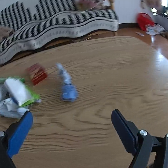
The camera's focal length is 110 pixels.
the round wooden table near (98, 125) distance to camera: 21.5 cm
farther from lens, the red box near (37, 74) or the blue wrapper near (67, 85): the red box
the black-and-white striped sofa near (55, 19) observed depth: 93.4 cm
the blue wrapper near (67, 85) / the red box near (37, 74) distance: 13.7 cm
